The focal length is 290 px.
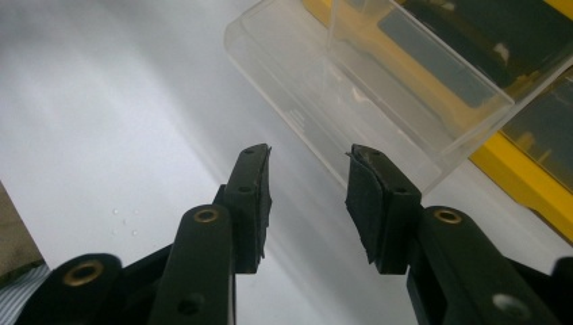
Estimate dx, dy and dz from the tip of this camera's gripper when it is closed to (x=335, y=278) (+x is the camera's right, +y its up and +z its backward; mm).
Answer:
(25, -72, -86)

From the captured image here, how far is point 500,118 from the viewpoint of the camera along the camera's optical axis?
0.136 m

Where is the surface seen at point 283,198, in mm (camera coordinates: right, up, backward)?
(-2, -26, -216)

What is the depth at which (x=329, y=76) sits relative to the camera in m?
0.247

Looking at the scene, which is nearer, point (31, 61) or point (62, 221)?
point (62, 221)

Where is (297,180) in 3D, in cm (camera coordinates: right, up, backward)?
(0.9, -1.4, -22.0)

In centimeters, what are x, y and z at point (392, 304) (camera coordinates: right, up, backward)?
(7.1, -9.4, -19.3)

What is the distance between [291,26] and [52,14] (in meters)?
0.220

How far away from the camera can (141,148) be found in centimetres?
22.8

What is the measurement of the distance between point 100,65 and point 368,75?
0.752 ft

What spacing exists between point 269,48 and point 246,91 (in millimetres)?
47

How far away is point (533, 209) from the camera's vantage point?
0.657 ft

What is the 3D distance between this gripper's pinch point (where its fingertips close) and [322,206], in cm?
10.6

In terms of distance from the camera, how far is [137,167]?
22.3 centimetres

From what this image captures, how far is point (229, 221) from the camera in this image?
0.229 ft

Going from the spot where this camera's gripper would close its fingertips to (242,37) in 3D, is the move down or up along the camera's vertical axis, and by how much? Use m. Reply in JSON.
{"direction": "up", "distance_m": 0.066}

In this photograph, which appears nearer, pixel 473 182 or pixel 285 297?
pixel 285 297

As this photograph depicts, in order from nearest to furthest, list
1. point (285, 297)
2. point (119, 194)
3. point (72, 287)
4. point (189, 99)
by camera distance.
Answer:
point (72, 287) → point (285, 297) → point (119, 194) → point (189, 99)

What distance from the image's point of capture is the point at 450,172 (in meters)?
0.217

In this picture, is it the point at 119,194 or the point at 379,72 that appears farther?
the point at 379,72

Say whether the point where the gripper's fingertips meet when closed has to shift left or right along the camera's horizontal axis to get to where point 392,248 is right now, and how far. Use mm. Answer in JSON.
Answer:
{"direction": "right", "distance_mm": 20}

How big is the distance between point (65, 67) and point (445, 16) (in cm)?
32.1

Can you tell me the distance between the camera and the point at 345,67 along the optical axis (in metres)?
0.250

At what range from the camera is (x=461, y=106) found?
21.1 centimetres

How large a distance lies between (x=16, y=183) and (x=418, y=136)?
0.308 metres

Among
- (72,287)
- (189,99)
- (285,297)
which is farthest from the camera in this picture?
(189,99)

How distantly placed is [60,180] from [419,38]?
283mm
